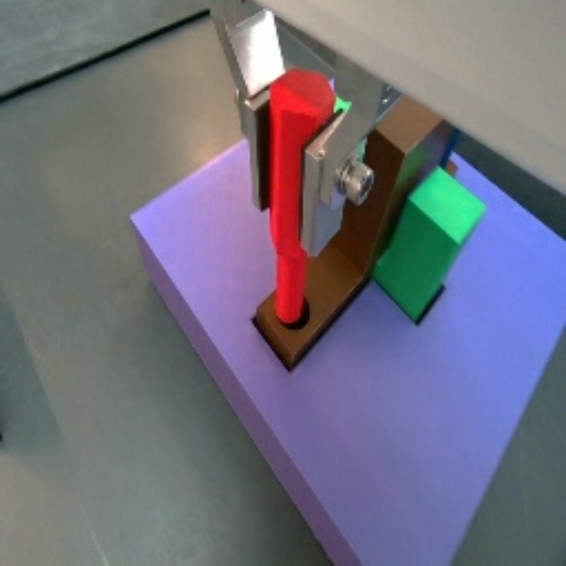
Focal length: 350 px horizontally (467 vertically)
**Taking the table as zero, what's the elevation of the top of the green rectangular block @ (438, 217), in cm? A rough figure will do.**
11

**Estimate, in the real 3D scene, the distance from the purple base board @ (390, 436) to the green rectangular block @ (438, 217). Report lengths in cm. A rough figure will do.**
9

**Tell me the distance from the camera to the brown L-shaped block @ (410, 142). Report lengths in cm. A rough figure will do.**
16

